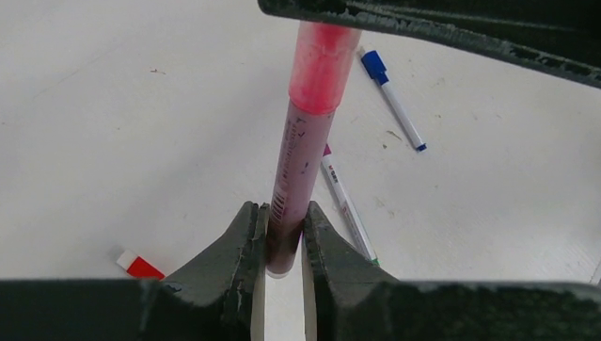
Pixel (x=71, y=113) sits 292 mm from the camera.
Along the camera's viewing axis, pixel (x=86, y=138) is 291 mm out.
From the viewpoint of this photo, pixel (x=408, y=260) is 341 mm away.
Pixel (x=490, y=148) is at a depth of 402 mm.
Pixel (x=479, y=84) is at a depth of 422 mm.
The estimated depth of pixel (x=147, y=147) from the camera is 302 mm.
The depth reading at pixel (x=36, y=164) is 276 mm.
